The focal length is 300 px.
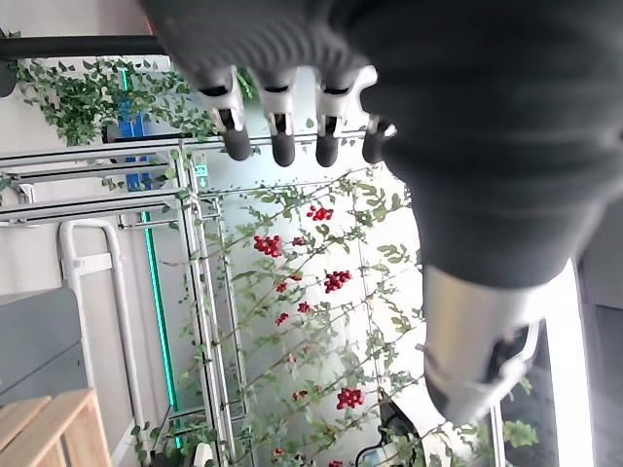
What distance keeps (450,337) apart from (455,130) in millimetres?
47

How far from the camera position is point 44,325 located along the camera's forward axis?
1.912ft

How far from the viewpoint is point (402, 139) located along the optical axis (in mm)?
66

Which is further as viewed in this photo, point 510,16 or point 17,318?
point 17,318

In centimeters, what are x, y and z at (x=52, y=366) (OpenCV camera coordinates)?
(-50.4, 21.9, 57.6)

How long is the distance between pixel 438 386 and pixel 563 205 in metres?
0.054

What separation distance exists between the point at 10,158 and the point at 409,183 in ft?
4.495

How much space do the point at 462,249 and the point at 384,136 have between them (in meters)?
0.081

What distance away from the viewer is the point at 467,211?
0.061 meters

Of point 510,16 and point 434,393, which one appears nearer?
point 510,16

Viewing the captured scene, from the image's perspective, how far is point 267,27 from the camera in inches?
2.73

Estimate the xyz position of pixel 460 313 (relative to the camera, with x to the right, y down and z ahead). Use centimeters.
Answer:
(3.3, 1.5, 7.1)

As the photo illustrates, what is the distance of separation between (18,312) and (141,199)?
19.20 inches

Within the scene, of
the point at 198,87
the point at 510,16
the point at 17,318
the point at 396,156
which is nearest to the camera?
the point at 510,16

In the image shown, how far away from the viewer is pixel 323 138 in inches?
6.38

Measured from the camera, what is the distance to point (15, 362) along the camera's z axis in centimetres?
49.3

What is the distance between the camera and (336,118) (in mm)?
144

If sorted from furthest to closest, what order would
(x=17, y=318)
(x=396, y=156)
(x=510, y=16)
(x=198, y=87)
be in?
(x=17, y=318) → (x=198, y=87) → (x=396, y=156) → (x=510, y=16)

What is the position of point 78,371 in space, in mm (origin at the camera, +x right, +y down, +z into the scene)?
(-509, 256, 648)

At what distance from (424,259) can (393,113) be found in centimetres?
3.4

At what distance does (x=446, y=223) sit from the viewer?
0.065 m

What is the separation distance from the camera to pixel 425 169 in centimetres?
6.3

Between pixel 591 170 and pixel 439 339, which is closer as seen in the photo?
pixel 591 170
